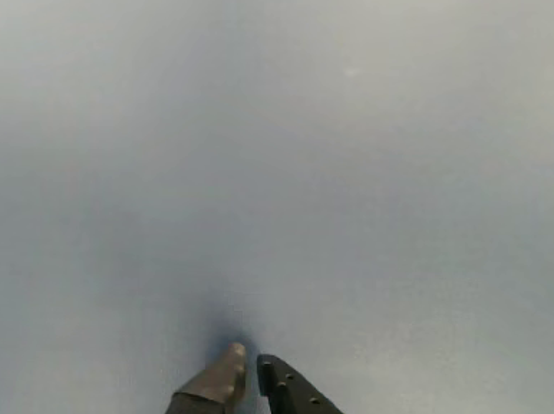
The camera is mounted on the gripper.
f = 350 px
Depth of the spot at (372, 82) from the viewer?

0.136 meters.

Estimate, in the real 3D scene, the distance from the spot at (372, 82) to the spot at (27, 184).

0.123 meters.

I'd like the distance from the camera to the spot at (137, 387).

0.110 meters.

